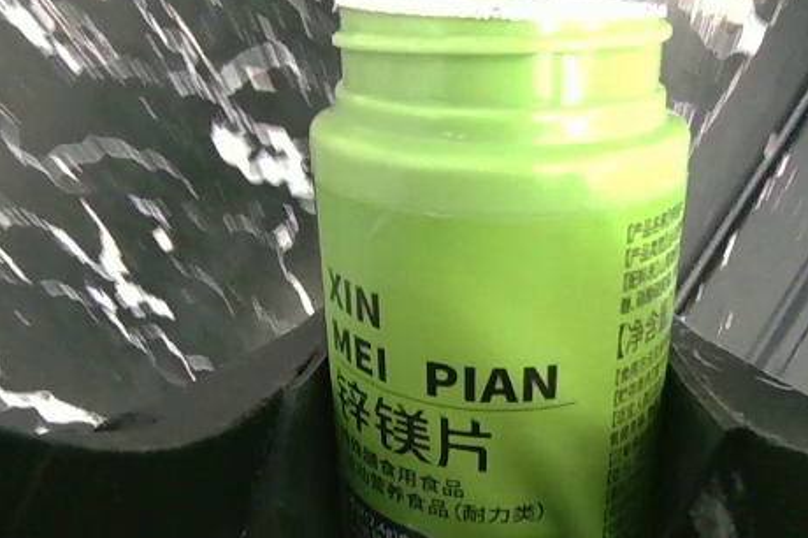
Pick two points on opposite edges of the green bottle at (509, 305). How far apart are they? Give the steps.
True span ~ 4.7 cm
Opposite edges: (325, 305), (673, 305)
Span in pixels = 673 - 325 = 348 px
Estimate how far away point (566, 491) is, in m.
0.088
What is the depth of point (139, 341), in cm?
33.1
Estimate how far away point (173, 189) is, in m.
0.331
